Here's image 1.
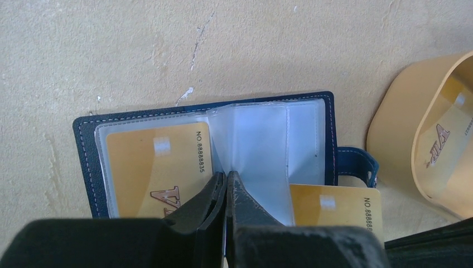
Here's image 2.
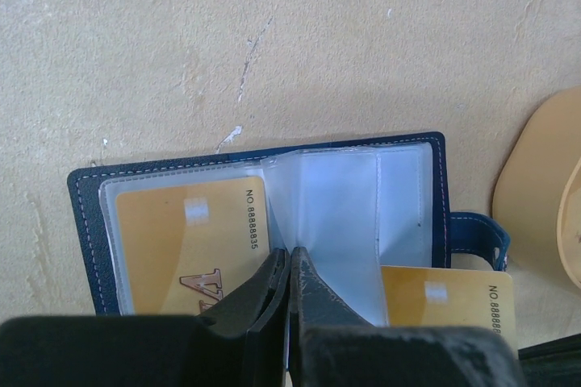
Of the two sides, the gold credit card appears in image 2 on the left.
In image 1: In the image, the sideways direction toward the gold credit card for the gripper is left.
